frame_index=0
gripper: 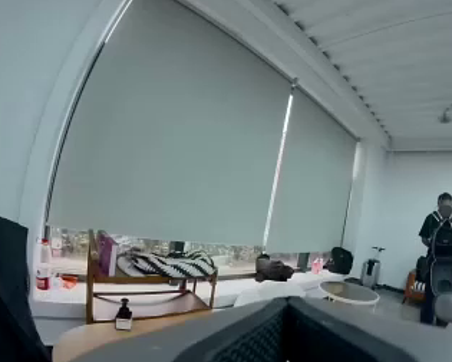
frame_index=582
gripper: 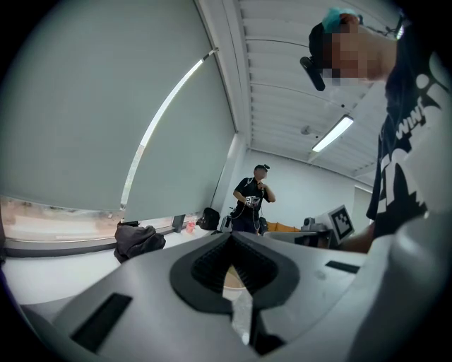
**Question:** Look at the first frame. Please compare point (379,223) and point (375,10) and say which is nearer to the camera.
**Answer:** Between point (379,223) and point (375,10), the one that comes first in depth is point (375,10).

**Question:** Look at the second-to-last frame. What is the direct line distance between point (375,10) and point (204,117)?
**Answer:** A string stretched from point (375,10) to point (204,117) would measure 1.75 m.

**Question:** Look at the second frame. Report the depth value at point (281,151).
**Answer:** Looking through the camera, point (281,151) is about 3.05 m away.

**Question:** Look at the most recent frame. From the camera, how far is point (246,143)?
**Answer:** The camera sees point (246,143) at a depth of 3.10 m.

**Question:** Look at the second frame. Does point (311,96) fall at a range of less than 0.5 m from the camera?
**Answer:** no

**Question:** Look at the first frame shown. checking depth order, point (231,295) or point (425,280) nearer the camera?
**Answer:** Comparing point (231,295) with point (425,280), the nearer to the camera is point (231,295).

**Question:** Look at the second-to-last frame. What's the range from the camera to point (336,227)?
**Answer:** The distance from the camera to point (336,227) is 2.82 m.

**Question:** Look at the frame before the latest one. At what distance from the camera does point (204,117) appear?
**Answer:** From the lens, point (204,117) is about 1.72 m away.

